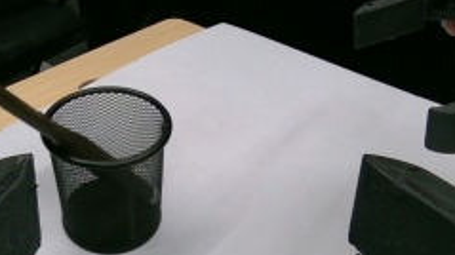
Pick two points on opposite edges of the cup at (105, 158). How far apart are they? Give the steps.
Real size ≈ 12.8 cm
Endpoints: (98, 252), (111, 87)
Apparent size = √((111 - 98)² + (252 - 87)²) = 166 px
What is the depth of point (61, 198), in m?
0.309
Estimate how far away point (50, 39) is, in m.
1.088
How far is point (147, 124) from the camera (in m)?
0.319
